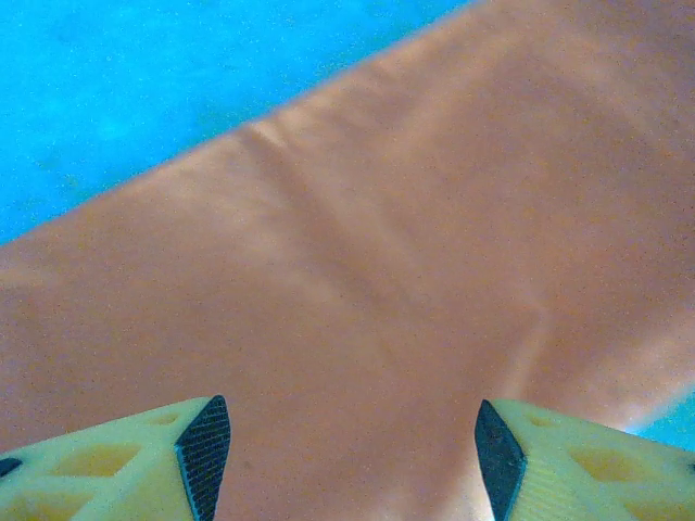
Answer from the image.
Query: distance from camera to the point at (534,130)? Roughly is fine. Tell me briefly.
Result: 0.25 m.
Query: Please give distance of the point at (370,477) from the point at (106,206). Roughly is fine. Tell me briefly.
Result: About 0.21 m.
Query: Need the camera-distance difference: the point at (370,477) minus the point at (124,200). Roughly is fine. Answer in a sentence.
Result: That's about -0.04 m.
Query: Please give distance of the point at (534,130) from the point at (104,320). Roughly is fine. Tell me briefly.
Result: Straight line: 0.27 m.
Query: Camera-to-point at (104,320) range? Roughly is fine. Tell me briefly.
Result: 0.23 m or so.
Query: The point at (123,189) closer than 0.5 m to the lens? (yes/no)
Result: Yes
